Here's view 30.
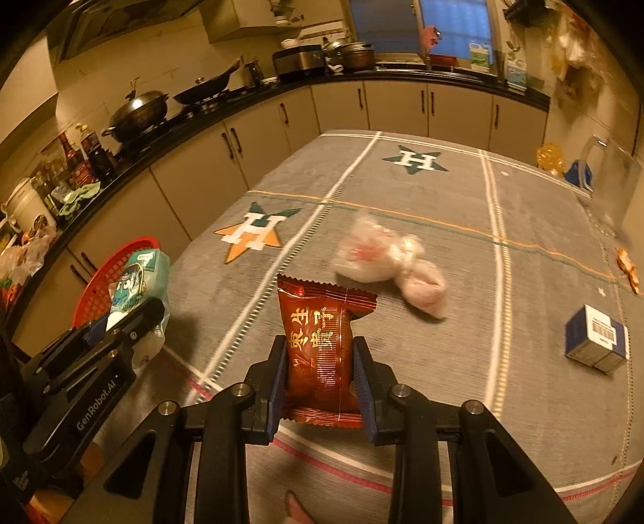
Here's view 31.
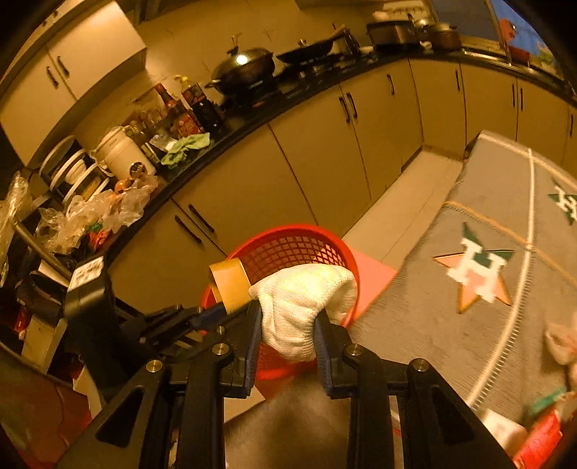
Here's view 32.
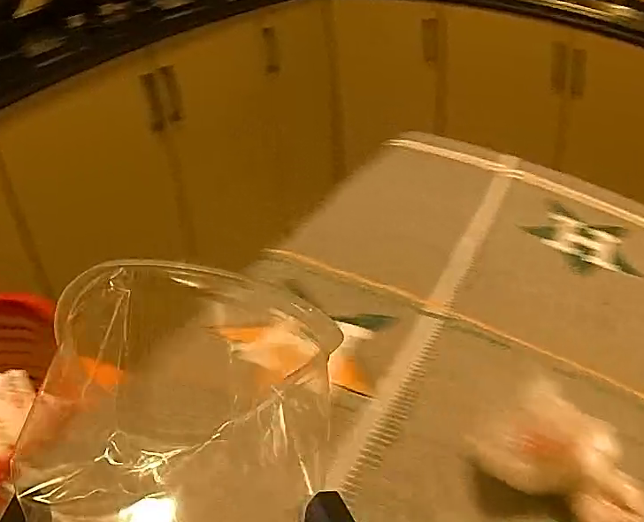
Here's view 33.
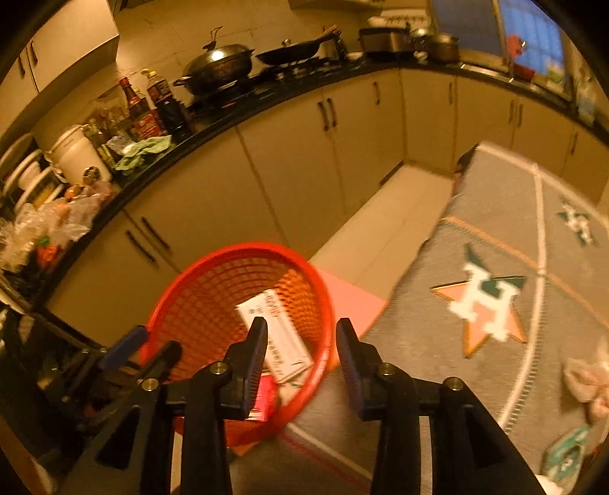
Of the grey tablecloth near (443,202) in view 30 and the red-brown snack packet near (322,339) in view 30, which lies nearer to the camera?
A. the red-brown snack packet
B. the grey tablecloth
A
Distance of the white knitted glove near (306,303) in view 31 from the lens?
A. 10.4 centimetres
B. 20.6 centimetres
A
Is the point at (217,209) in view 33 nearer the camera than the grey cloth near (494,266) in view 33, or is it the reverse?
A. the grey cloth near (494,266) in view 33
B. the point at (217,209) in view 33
A
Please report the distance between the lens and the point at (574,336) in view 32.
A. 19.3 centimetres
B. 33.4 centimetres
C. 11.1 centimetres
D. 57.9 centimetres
B
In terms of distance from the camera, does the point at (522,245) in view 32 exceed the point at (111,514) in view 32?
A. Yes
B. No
A
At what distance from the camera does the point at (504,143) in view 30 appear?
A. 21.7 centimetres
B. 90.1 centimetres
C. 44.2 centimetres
B
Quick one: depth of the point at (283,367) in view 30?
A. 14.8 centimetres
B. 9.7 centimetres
B
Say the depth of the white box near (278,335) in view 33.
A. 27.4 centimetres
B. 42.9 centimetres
A
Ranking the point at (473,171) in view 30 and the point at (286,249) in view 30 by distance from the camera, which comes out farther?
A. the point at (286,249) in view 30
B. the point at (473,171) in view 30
B
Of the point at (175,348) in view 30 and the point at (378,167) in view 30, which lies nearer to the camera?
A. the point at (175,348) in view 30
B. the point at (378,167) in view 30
A
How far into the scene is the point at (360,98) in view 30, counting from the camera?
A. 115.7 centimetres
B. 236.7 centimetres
A
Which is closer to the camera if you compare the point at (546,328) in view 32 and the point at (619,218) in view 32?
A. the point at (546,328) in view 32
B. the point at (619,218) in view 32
A
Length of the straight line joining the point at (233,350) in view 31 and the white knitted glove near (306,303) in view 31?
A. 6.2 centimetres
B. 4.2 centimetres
B
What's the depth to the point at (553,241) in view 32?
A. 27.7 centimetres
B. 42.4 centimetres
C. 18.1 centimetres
B
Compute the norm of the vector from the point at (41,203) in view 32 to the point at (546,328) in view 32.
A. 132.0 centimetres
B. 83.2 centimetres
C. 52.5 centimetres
B
